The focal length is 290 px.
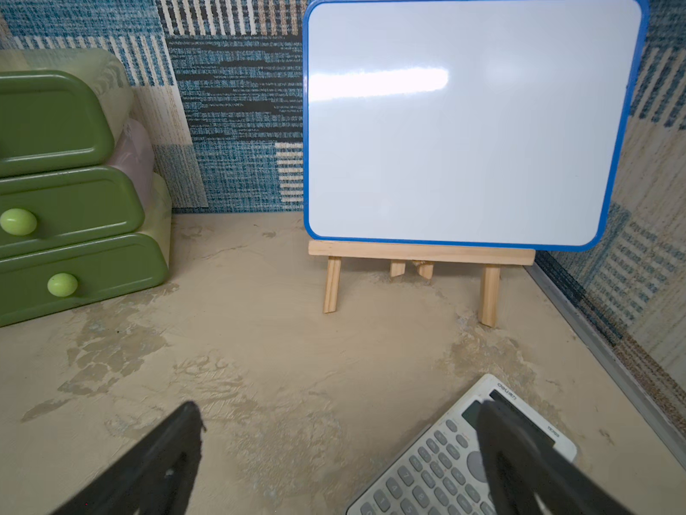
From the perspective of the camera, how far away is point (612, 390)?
0.274 meters

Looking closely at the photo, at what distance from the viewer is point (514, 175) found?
11.11 inches

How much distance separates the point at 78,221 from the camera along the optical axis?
0.301 meters

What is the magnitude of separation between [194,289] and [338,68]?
0.298 m

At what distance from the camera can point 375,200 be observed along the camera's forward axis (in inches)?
11.68

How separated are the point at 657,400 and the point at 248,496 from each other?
1.352 ft

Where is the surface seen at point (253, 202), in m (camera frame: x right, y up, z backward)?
(-0.176, 0.100, -0.562)

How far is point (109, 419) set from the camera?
0.825 feet

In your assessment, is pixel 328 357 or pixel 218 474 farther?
pixel 328 357

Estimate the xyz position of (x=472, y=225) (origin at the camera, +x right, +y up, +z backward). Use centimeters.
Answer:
(13.2, 3.1, -29.5)

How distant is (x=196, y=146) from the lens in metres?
0.504

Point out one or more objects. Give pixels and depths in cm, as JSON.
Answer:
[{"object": "calculator", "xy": [432, 468], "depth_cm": 21.3}, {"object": "whiteboard", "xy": [464, 125], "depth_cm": 27.5}]

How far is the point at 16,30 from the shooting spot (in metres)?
0.406

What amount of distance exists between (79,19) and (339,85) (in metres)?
0.426

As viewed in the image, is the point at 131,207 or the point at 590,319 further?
the point at 590,319

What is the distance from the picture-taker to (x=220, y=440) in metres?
0.239

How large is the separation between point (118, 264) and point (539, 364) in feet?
1.566

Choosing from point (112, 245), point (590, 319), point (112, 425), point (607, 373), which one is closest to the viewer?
point (112, 425)
